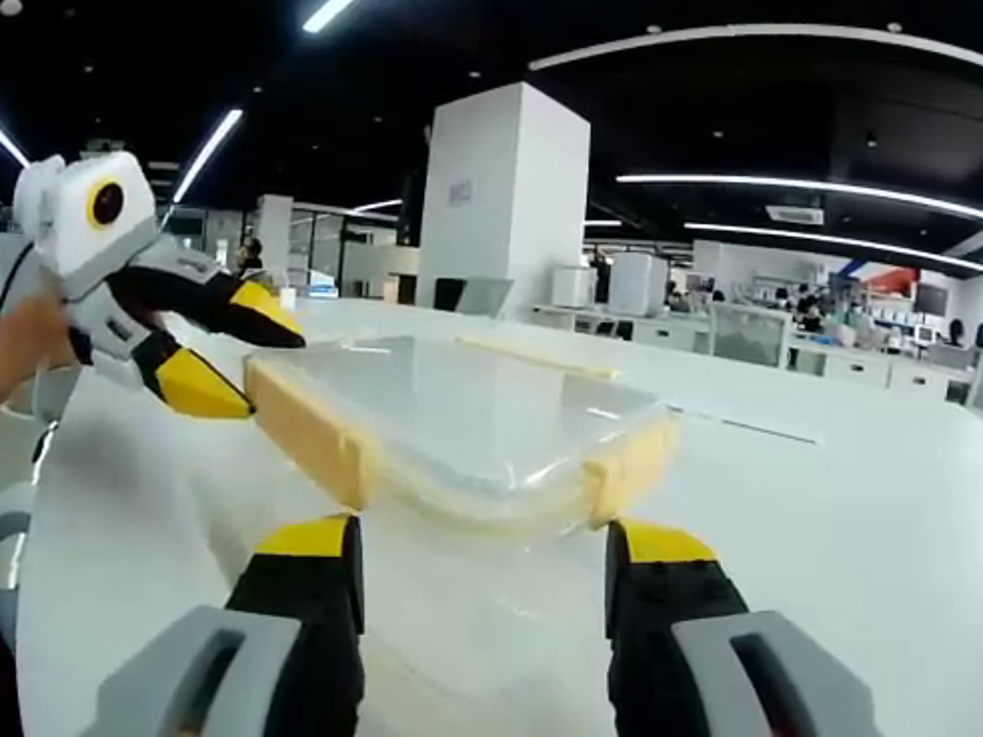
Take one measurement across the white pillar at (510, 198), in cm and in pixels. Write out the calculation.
Real size ≈ 144.0 cm
Edge pixels: (424, 192), (586, 205)
Size in the image = √((586 - 424)² + (205 - 192)²) = 163 px
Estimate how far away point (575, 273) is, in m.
2.897
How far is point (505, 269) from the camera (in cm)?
308.2
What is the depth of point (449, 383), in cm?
16.3
